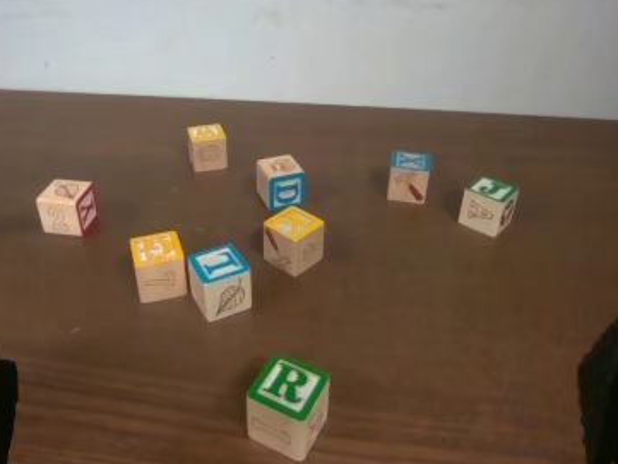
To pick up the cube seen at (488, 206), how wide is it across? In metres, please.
Somewhere near 0.037 metres.
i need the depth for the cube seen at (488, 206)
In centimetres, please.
Depth: 40.5 centimetres.
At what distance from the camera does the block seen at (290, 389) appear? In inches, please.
It's about 10.2 inches away.
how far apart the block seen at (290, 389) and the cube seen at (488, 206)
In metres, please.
I get 0.223 metres.
